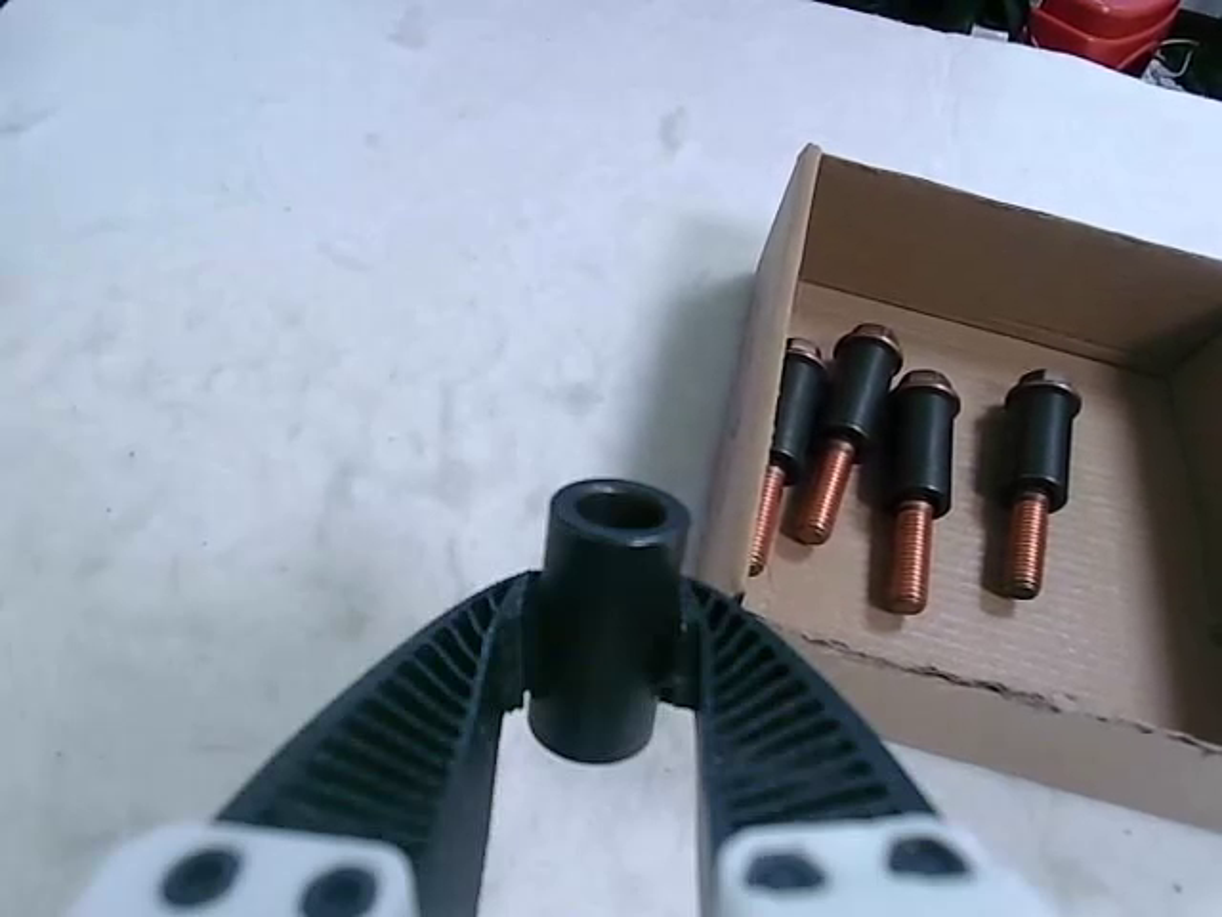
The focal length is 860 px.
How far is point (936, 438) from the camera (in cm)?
23.7
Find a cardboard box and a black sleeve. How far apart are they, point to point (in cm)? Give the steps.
Cardboard box: at (993, 723), depth ≈ 18.3 cm
Black sleeve: at (611, 602), depth ≈ 11.8 cm
Gap across the image ≈ 8.7 cm
Depth gap = 18.3 − 11.8 = 6.5 cm
Total distance = √(gap across the image² + depth gap²) = √(8.7² + 6.5²) = 10.9 cm
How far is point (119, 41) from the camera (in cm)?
31.2
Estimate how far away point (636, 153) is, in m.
0.314
